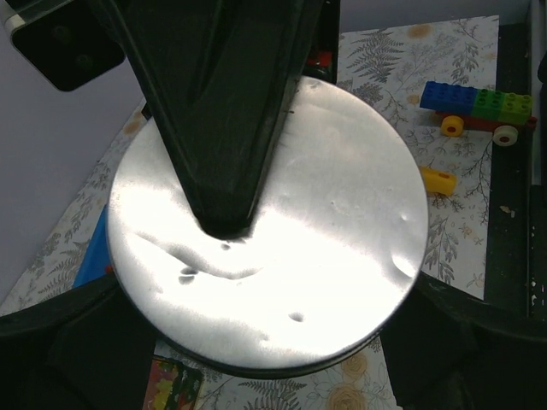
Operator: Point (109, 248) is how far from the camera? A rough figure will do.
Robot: 9 cm
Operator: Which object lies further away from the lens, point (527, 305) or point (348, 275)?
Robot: point (527, 305)
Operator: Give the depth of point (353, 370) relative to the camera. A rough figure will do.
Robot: 38 cm
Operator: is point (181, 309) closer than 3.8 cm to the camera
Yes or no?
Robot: no
